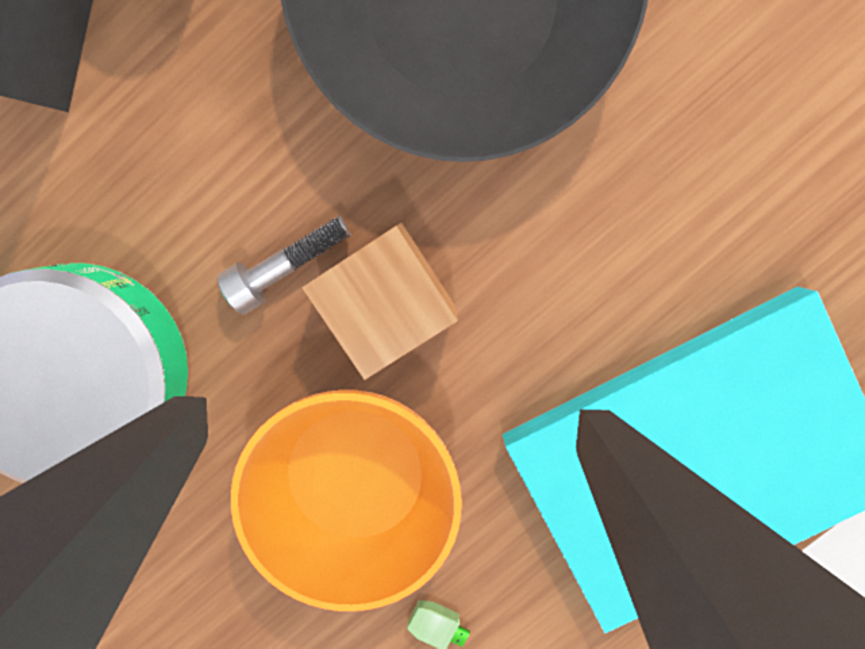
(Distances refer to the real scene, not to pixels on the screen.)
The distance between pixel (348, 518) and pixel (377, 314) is 10 cm.
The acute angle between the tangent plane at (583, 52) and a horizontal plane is 47°.
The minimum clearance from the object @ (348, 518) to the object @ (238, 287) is 4 cm.
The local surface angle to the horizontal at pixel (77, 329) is 0°.
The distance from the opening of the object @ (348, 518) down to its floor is 3 cm.
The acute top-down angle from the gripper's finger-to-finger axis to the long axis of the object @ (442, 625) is 24°.
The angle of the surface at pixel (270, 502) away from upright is 31°.
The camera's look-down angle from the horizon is 80°.
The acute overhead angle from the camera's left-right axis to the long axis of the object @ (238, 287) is 31°.
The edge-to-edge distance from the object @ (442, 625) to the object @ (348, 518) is 3 cm.
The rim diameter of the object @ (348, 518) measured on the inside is 8 cm.
